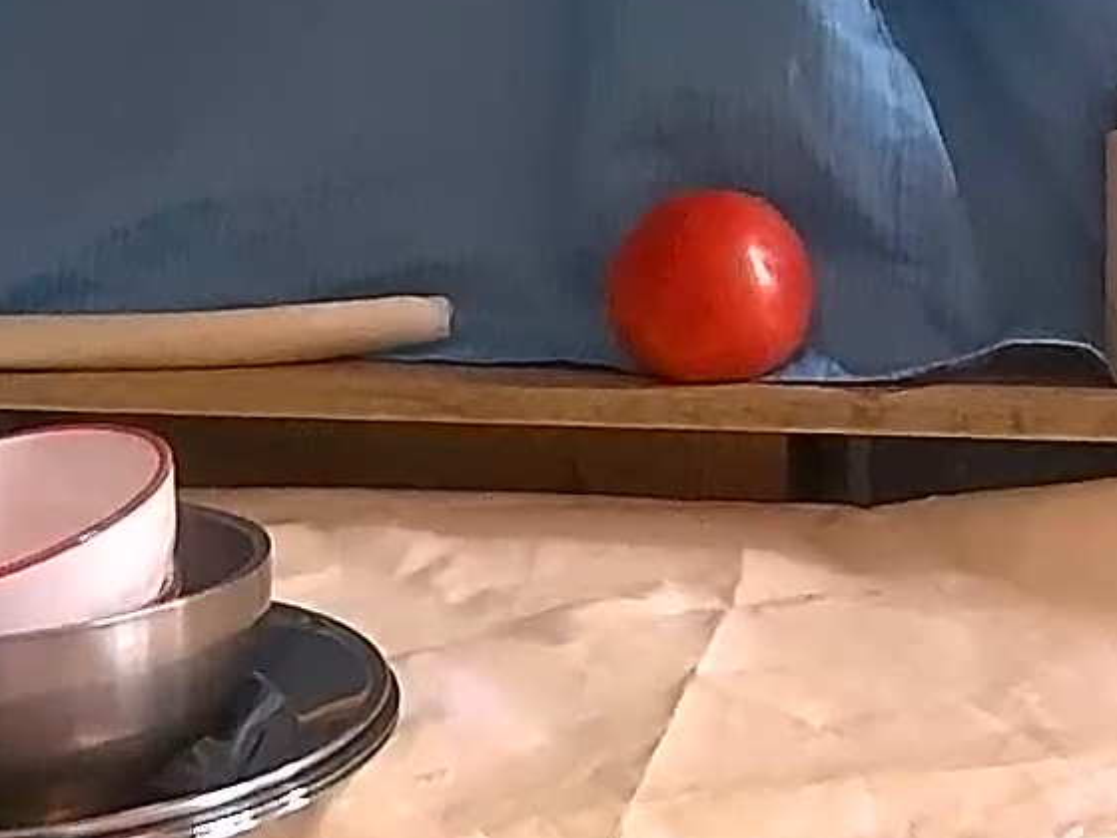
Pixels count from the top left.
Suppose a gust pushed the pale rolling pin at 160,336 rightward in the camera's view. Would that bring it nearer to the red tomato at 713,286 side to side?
yes
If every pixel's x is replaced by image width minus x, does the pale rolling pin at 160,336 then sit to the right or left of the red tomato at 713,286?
right
